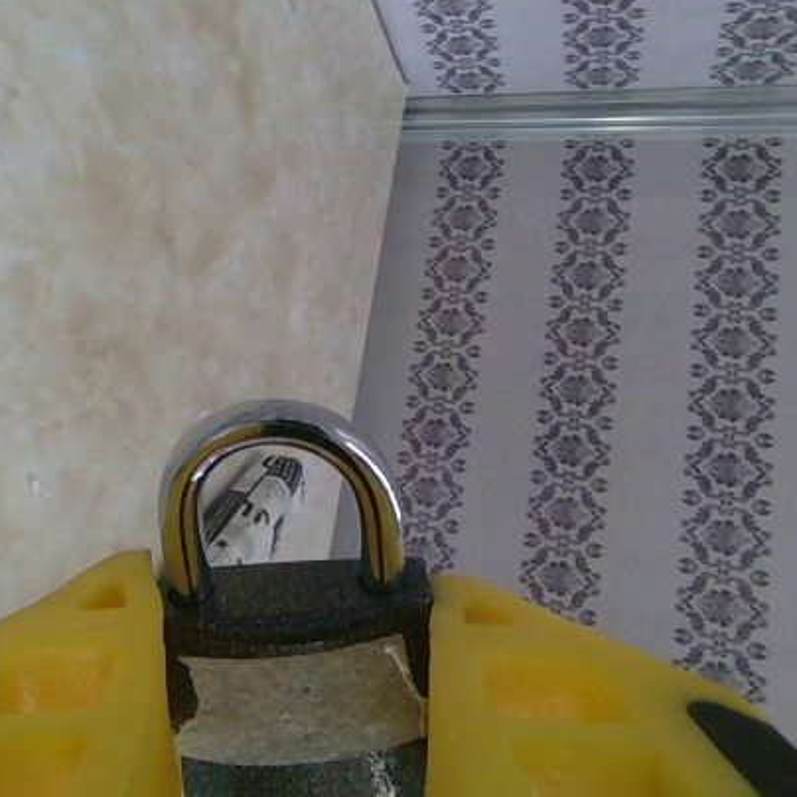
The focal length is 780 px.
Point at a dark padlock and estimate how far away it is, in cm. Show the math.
Location: (296, 659)
Edges: (164, 598), (431, 598)
Size in the image = 431 − 164 = 267 px
Physical size ≈ 2.9 cm
Depth = focal length × physical size ÷ size in the image = 780 × 2.9 ÷ 267 = 8.5 cm
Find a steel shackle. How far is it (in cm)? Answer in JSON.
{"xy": [304, 427], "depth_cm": 8.4}
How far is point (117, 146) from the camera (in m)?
0.379
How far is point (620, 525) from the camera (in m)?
0.711
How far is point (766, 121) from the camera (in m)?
0.754
